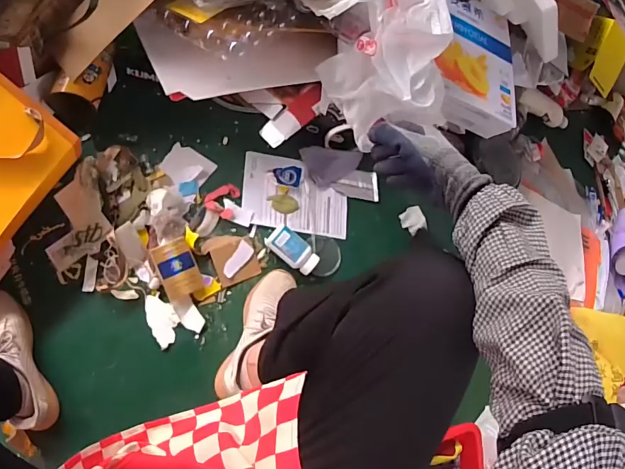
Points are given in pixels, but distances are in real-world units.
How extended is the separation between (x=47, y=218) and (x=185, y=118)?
329 millimetres

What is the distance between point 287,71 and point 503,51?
1.817 feet

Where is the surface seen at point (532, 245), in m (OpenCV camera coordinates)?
(0.192, 0.004, 0.341)

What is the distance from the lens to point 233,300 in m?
0.753

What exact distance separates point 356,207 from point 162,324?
44.3cm

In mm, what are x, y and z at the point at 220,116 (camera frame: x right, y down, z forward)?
(-177, -239, 841)

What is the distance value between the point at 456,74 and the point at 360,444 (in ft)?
2.474

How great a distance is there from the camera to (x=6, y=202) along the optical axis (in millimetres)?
540

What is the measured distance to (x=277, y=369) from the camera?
0.532m

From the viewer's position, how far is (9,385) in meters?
0.458

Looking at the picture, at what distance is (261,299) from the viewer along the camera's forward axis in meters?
0.719

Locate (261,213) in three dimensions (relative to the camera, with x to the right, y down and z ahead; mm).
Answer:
(-95, -39, 808)

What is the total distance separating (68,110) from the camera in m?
0.732

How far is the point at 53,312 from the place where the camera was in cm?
63.6

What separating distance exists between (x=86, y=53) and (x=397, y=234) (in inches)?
27.67

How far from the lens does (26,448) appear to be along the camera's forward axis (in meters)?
0.539

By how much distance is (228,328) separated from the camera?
73.4 centimetres

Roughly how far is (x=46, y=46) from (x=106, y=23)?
0.445 ft
